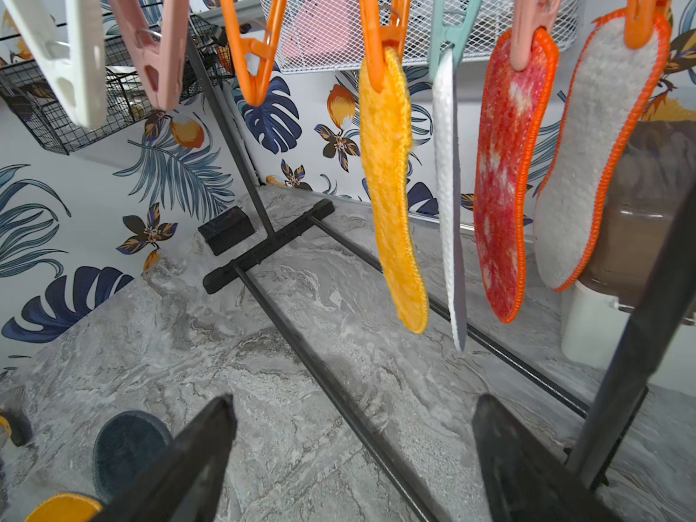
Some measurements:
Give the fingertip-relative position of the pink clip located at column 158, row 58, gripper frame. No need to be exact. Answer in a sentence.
I'd say 3 inches left, 4 inches up and 4 inches forward.

